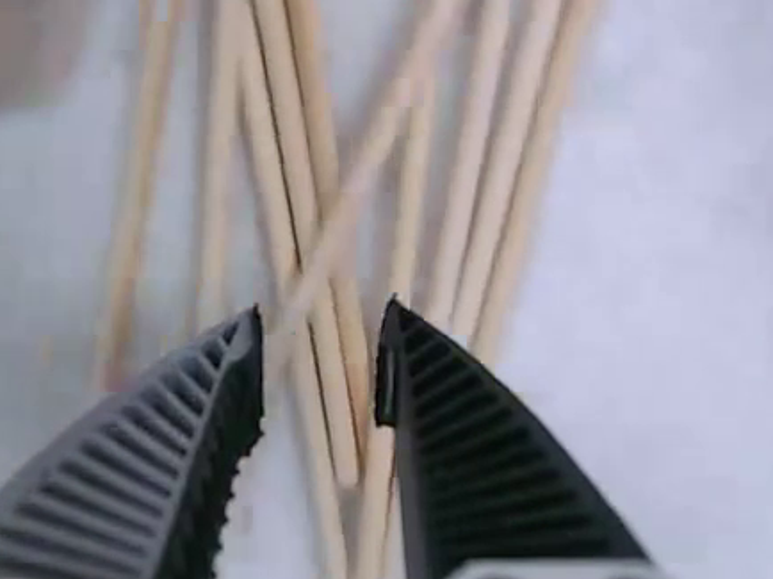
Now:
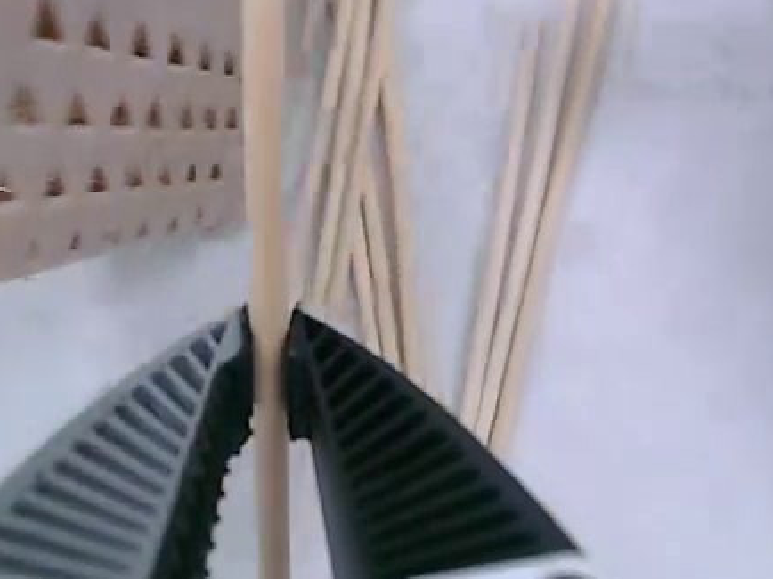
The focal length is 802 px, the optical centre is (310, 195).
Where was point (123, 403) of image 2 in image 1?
on the gripper
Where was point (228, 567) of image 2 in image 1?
hidden
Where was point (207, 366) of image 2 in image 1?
on the gripper
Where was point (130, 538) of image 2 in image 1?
on the gripper
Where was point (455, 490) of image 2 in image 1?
on the gripper
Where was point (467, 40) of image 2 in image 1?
out of view
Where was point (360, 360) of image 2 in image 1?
on the gripper
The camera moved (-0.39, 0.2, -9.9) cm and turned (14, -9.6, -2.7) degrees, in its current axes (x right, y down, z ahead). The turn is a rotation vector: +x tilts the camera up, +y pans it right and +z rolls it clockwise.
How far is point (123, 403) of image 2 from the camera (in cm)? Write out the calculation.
Match in image 1: it moves with the camera, so can't triangulate
Estimated depth ≈ 10.3 cm
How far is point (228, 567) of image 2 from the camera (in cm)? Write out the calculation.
Match in image 1: hidden, so can't triangulate
Estimated depth ≈ 27.7 cm
